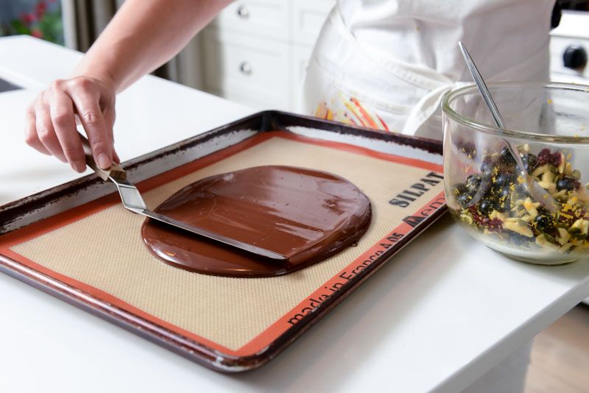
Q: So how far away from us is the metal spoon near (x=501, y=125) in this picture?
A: Around 38.0 in.
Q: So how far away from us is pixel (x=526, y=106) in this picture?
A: Around 41.6 in.
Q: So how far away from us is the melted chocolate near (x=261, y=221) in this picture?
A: Around 39.0 in.
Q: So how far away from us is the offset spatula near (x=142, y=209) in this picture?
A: Around 39.8 in.
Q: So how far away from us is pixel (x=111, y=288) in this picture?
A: Around 34.8 in.
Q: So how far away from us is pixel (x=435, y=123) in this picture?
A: Around 51.0 in.
